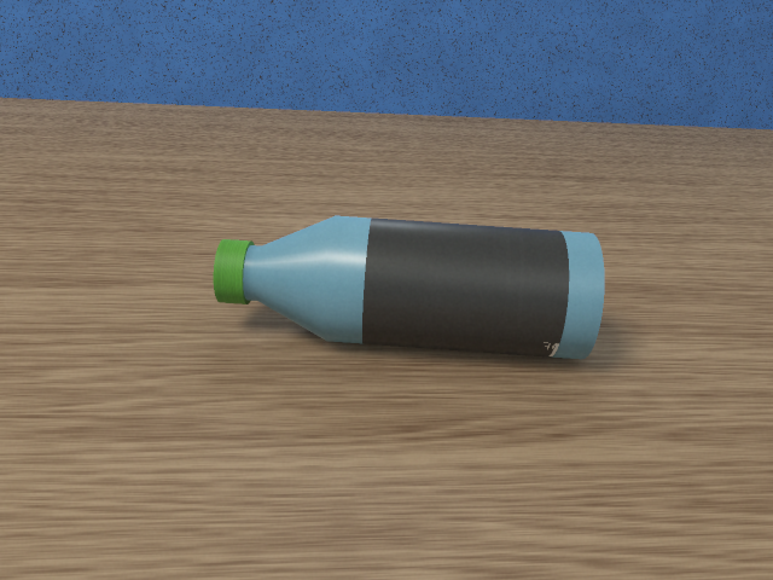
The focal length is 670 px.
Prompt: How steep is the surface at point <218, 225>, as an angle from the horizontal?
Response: 0°

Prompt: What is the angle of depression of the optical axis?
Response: 23°

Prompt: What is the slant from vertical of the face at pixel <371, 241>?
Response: 59°

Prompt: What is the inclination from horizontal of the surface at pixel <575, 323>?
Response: 89°

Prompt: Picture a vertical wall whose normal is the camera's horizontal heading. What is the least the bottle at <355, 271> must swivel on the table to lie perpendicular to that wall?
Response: 89°

